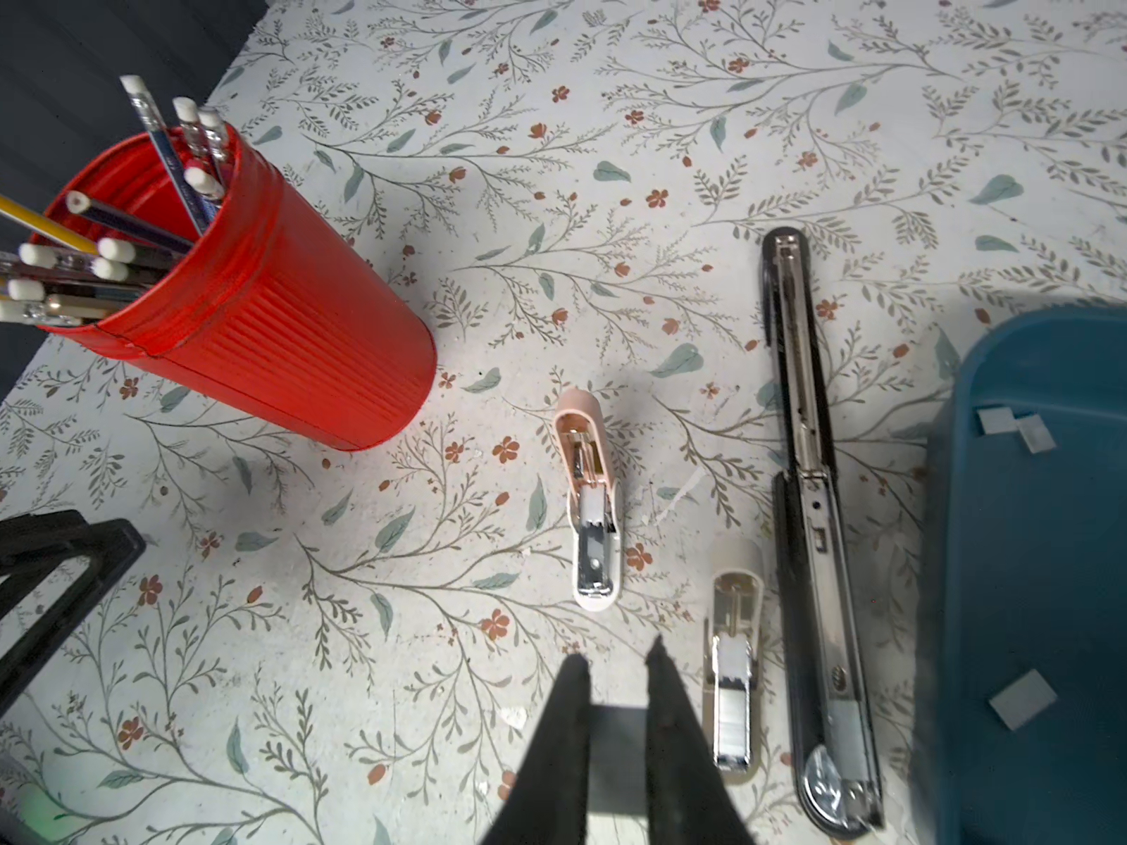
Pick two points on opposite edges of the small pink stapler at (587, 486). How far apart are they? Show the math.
Actual size ≈ 11.3 cm
Endpoints: (576, 388), (602, 610)
Size in pixels = √((602 − 576)² + (610 − 388)²) = 224 px
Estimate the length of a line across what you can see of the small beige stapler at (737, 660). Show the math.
Actual size ≈ 2.5 cm
Endpoints: (704, 659), (759, 661)
Size in pixels = √((759 − 704)² + (661 − 659)²) = 55 px
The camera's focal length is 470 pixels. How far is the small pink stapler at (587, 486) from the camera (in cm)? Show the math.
Distance = focal length × actual size ÷ size in pixels = 470 × 11.3 ÷ 224 = 23.7 cm
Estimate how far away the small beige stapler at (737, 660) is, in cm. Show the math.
Distance = focal length × actual size ÷ size in pixels = 470 × 2.5 ÷ 55 = 21.4 cm
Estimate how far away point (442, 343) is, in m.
0.338
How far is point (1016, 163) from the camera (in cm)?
30.3
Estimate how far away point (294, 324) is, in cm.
23.0
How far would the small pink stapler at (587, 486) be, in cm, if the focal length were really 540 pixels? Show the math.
Distance = focal length × actual size ÷ size in pixels = 540 × 11.3 ÷ 224 = 27.2 cm
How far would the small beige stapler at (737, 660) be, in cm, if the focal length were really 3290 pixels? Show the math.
Distance = focal length × actual size ÷ size in pixels = 3290 × 2.5 ÷ 55 = 149.5 cm
